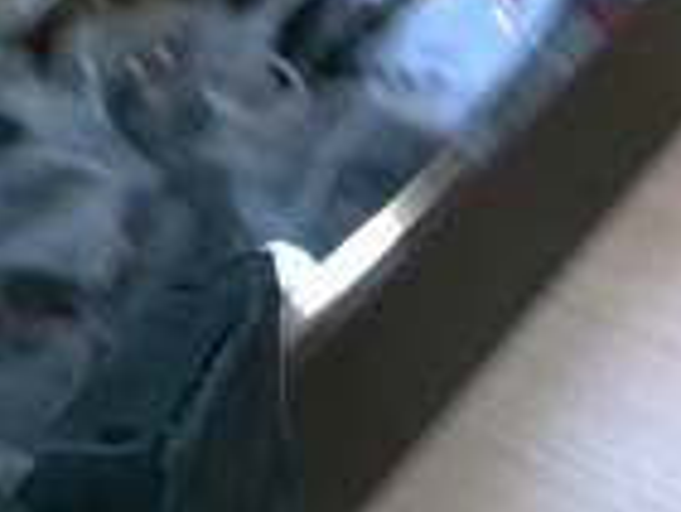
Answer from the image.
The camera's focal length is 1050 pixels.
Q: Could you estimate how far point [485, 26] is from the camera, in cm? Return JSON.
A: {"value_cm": 24.3}
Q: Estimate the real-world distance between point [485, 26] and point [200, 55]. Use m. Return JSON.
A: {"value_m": 0.065}
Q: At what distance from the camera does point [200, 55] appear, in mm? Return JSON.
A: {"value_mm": 239}
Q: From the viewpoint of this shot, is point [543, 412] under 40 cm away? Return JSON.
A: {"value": true}
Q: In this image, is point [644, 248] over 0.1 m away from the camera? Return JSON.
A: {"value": true}
